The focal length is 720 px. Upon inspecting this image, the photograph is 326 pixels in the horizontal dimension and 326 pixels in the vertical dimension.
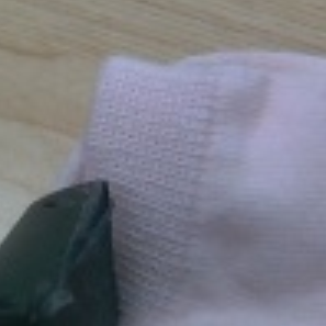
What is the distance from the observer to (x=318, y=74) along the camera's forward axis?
0.372 ft

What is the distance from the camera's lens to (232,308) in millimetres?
95

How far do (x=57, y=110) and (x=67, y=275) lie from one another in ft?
0.217

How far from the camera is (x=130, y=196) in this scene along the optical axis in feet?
0.324

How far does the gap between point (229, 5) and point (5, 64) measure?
0.046 metres

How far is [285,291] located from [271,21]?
67mm

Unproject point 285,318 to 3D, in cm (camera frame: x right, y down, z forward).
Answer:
(1.6, 2.1, 9.3)

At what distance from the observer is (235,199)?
0.096m

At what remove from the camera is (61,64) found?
0.143 m

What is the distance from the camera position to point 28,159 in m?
0.131

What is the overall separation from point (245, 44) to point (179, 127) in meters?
0.046

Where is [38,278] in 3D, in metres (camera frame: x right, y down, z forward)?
(-0.012, 0.012, 0.072)

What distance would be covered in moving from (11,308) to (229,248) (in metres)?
0.036

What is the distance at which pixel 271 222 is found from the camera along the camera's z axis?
0.310 ft

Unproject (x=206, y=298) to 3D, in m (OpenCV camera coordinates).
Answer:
(0.006, 0.018, 0.096)

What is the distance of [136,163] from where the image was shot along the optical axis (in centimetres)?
10.0

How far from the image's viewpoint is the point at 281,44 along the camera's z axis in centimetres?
13.9
